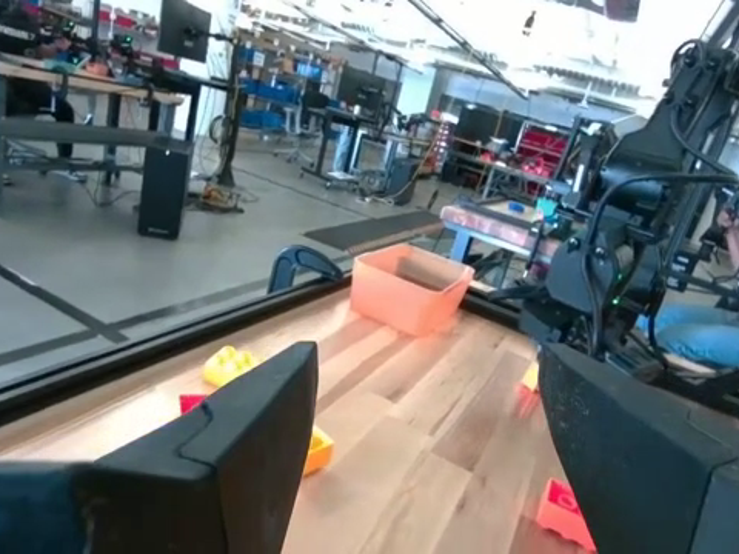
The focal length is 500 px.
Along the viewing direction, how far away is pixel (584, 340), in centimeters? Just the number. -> 48.6
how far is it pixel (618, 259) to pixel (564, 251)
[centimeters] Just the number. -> 4.7
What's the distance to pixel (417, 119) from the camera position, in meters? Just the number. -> 5.000
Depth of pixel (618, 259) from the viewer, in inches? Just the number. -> 17.0
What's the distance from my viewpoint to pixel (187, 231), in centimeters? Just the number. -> 370.5
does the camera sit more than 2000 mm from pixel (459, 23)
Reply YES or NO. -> YES.
